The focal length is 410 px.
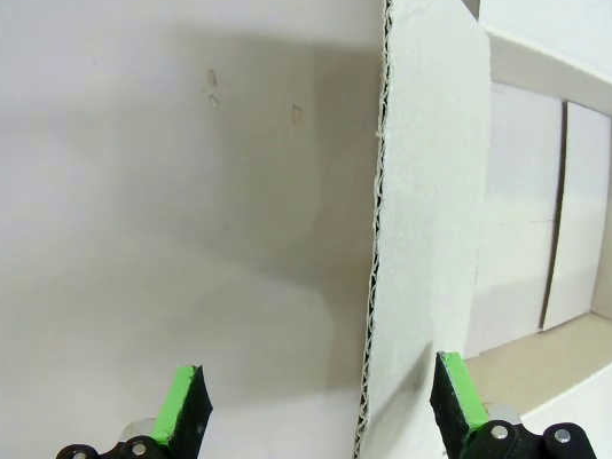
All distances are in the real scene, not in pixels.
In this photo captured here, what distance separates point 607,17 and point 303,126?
0.254 meters

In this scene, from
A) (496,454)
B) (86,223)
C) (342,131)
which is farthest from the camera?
(342,131)

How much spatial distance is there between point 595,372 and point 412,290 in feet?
1.049

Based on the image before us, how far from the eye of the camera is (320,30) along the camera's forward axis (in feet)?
0.846

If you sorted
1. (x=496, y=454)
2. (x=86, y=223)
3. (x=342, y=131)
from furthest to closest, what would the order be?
(x=342, y=131), (x=86, y=223), (x=496, y=454)

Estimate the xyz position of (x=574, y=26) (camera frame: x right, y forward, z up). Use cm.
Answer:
(17.8, 21.2, 13.8)

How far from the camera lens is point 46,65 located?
0.197 meters

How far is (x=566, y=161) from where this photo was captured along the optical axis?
363mm

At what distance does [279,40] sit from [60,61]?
5.37 inches

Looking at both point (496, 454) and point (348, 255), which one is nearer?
point (496, 454)

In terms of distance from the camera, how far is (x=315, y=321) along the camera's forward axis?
29.5cm

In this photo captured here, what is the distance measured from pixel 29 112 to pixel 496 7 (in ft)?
0.873

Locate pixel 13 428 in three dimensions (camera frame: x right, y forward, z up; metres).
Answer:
(-0.208, 0.217, -0.138)

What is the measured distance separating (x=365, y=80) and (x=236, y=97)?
3.64 inches

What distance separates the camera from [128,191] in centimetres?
23.0

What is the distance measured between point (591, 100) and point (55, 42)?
0.437 m

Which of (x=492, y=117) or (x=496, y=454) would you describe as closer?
(x=496, y=454)

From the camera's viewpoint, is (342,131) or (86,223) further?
(342,131)

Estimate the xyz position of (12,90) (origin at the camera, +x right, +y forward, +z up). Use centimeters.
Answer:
(-17.0, 19.1, 8.5)

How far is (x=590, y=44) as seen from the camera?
0.223m

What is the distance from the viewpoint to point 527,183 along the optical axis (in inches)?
13.70

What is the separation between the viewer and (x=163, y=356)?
0.254 m

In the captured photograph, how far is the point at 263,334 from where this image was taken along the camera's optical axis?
28.0 centimetres
